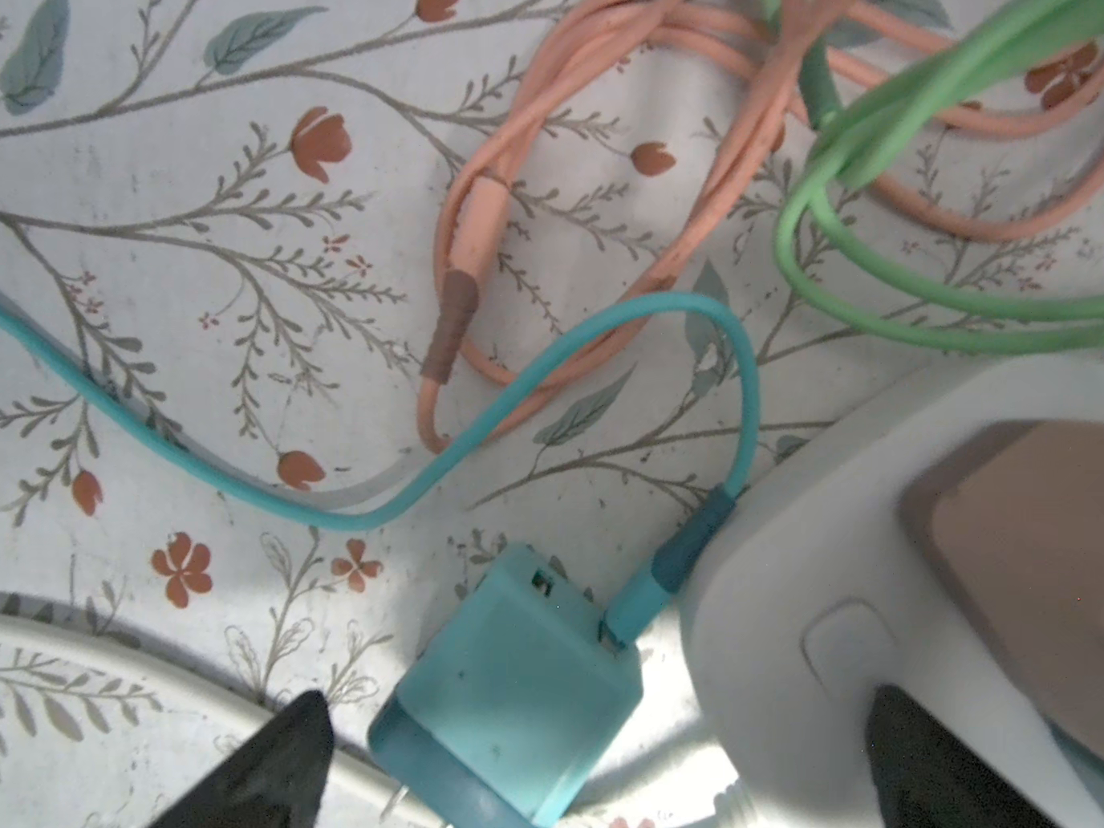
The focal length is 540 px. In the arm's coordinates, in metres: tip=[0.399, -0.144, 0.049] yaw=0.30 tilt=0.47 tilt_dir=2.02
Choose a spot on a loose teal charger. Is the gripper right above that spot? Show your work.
Loose teal charger: pixel (509, 698)
Spot straight below the gripper: (596, 686)
Gap right in the image ≈ -0.017 m
Gap up in the image ≈ -0.002 m
Image right, in the arm's axes = (cos(yaw), sin(yaw)) = (cos(0.30), sin(0.30)) = (0.955, 0.296)
Image up, in the arm's axes = (-sin(yaw), cos(yaw)) = (-0.296, 0.955)
Move = gap right × image right + gap up × image up = -0.017 × (0.955, 0.296) + (-0.002) × (-0.296, 0.955) = (-0.016, -0.007) m
New position = tip + move = (0.399, -0.144) + (-0.016, -0.007) = (0.383, -0.151) m
Distance to move = √((-0.016)² + (-0.007)²) = 0.017 m
Lined up (within 0.02 m)? 0.017 < 0.02, so yes
